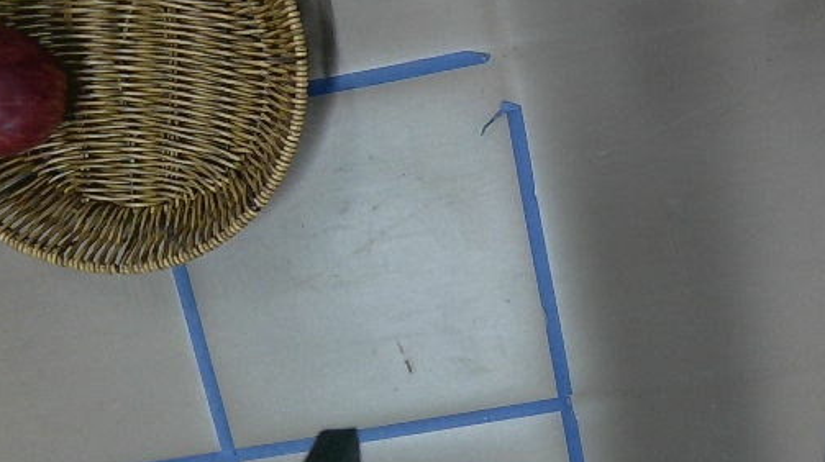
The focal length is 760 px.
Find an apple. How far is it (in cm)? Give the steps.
Location: (27, 82)
Edge pixels: (27, 36), (27, 149)
Span in the image = 149 − 36 = 113 px
Actual span ≈ 6.4 cm
Depth = focal length × actual span ÷ span in the image = 760 × 6.4 ÷ 113 = 43.0 cm
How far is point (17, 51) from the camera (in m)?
0.420
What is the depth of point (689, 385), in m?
0.501
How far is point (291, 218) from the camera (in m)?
0.486
